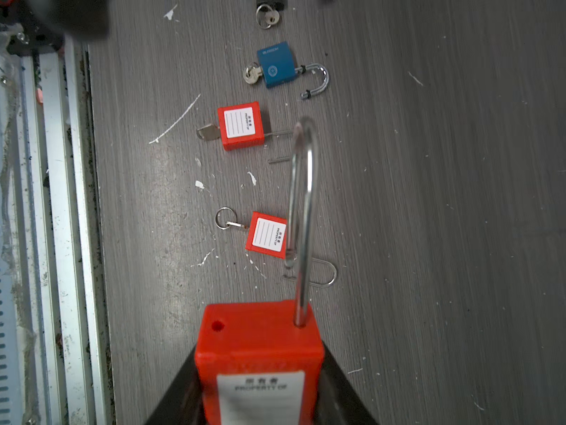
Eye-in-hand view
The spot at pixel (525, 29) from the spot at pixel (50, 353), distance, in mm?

Roughly 636mm.

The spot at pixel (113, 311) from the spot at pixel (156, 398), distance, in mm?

Roughly 101mm.

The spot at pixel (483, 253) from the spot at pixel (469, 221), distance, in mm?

Roughly 35mm.

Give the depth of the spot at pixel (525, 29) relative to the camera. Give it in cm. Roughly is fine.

It's roughly 30cm from the lens.

